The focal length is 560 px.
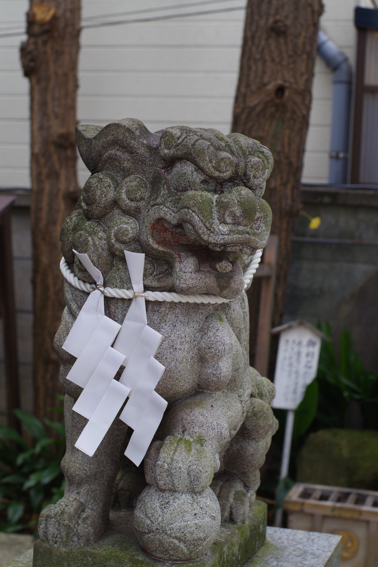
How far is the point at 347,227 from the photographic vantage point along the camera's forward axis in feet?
14.6

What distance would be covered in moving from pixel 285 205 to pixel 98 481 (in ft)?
7.55

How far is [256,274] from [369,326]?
146 cm

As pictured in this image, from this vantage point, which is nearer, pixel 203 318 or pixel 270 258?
pixel 203 318

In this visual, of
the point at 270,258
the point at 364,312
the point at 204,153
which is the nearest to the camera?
the point at 204,153

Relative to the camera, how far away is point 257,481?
1855 millimetres

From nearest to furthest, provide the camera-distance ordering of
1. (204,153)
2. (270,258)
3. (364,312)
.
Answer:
(204,153)
(270,258)
(364,312)

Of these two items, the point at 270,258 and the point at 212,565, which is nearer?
the point at 212,565

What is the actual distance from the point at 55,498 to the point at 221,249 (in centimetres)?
254

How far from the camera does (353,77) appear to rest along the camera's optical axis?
474 cm

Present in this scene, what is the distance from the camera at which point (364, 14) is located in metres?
4.57

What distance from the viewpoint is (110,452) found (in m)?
1.62

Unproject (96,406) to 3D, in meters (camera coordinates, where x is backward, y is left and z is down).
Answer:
(-1.51, 0.25, 0.33)

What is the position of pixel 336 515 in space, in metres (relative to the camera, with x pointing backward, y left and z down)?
(-2.82, -0.74, 1.16)

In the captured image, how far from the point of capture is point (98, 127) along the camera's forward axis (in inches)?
66.1

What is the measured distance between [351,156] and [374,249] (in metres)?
0.92

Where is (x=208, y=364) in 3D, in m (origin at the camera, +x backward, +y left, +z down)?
(-1.53, -0.05, 0.22)

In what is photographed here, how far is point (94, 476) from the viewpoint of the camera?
1591 mm

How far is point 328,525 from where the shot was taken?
2875 millimetres

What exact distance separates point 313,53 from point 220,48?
1.56m

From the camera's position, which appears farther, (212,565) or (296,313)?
(296,313)

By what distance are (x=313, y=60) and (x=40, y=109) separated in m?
1.78

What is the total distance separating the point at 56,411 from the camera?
3.79 meters
